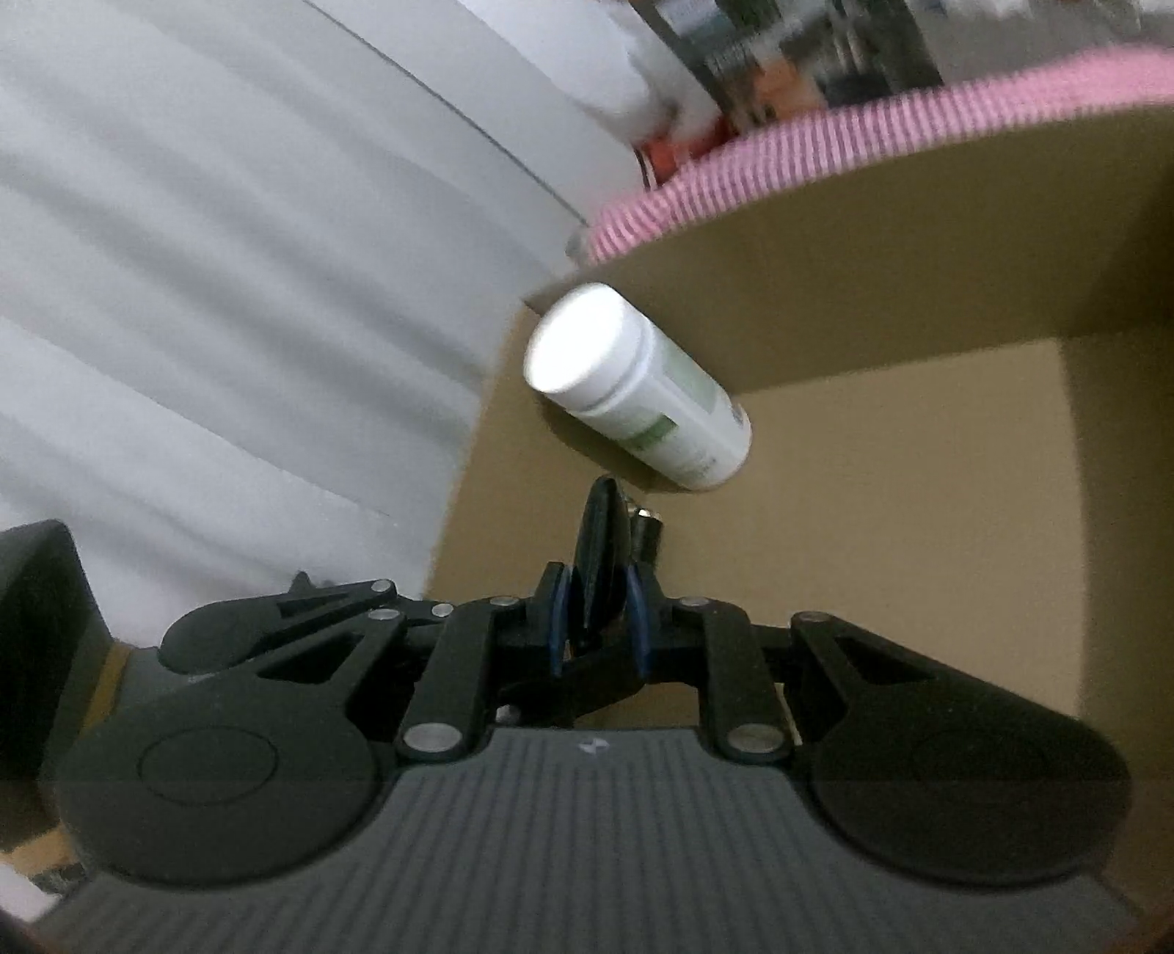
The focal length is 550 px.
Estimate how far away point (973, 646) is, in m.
0.16
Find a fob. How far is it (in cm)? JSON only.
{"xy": [602, 529], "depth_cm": 14.0}
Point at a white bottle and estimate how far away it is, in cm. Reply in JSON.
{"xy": [630, 388], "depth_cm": 21.5}
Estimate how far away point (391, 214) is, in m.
1.04
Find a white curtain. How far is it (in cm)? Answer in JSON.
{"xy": [219, 257], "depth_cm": 79.5}
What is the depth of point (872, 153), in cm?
28.4
